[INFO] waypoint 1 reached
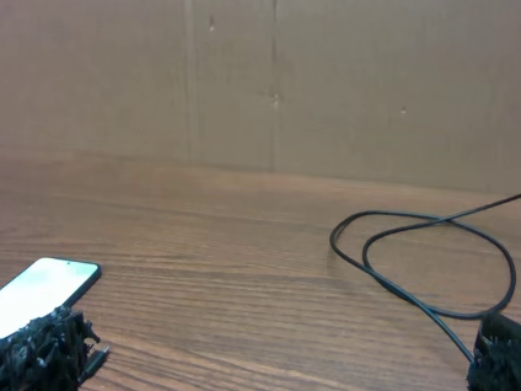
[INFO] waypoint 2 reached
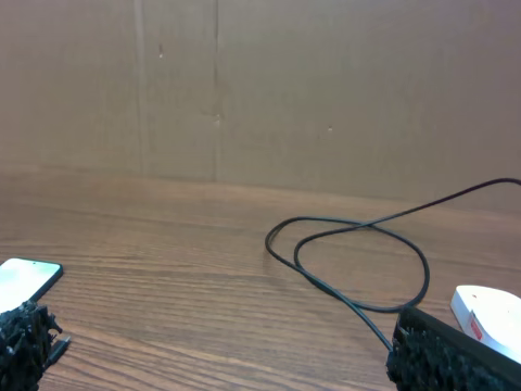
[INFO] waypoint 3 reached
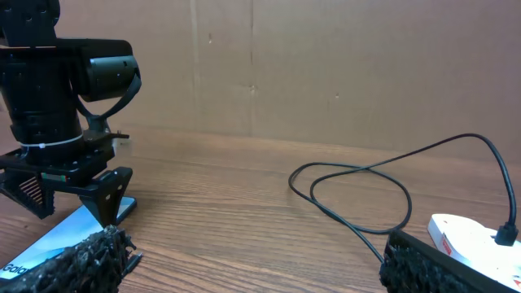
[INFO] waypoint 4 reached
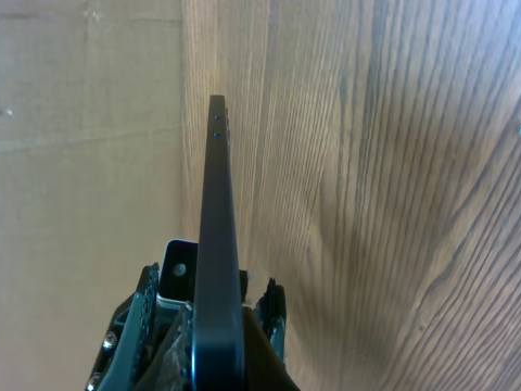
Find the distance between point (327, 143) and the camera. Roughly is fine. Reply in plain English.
From where the picture was taken, point (327, 143) is about 35 centimetres away.
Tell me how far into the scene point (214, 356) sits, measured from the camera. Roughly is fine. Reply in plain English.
The camera is separated from point (214, 356) by 6 centimetres.
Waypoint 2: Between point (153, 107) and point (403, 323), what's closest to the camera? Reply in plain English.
Between point (153, 107) and point (403, 323), the one more in the foreground is point (403, 323).
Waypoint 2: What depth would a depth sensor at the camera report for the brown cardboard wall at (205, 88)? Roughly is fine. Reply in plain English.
The image puts the brown cardboard wall at (205, 88) at a depth of 60 centimetres.
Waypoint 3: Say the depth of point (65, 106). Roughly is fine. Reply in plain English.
The distance between the camera and point (65, 106) comes out to 27 centimetres.
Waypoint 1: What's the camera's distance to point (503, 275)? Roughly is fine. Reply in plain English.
The image puts point (503, 275) at a depth of 40 centimetres.
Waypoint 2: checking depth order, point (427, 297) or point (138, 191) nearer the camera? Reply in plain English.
Of point (427, 297) and point (138, 191), nearest the camera position is point (427, 297).
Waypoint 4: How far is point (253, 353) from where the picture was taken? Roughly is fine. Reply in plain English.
The camera depth at point (253, 353) is 7 centimetres.
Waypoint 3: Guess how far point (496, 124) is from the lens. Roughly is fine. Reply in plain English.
The distance between the camera and point (496, 124) comes out to 53 centimetres.
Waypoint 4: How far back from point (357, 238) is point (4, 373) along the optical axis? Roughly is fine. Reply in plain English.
Compared with point (357, 238), point (4, 373) is farther from the lens by 13 centimetres.
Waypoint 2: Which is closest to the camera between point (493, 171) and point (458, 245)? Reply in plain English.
The nearer to the camera, of point (493, 171) and point (458, 245), is point (458, 245).
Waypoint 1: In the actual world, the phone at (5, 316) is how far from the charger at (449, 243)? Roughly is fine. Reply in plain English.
Going straight from the phone at (5, 316) to the charger at (449, 243) covers 46 centimetres.
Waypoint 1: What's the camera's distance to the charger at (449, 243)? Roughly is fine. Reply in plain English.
Measured from the camera, the charger at (449, 243) is 46 centimetres away.
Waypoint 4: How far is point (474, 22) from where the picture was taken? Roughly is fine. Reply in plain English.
The camera sees point (474, 22) at a depth of 24 centimetres.
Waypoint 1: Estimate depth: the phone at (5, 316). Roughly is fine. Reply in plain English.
Measured from the camera, the phone at (5, 316) is 36 centimetres away.
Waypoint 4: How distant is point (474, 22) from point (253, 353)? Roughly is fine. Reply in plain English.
From point (253, 353) to point (474, 22) it is 27 centimetres.
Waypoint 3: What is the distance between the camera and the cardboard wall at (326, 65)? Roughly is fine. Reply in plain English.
The cardboard wall at (326, 65) appears at a camera distance of 56 centimetres.
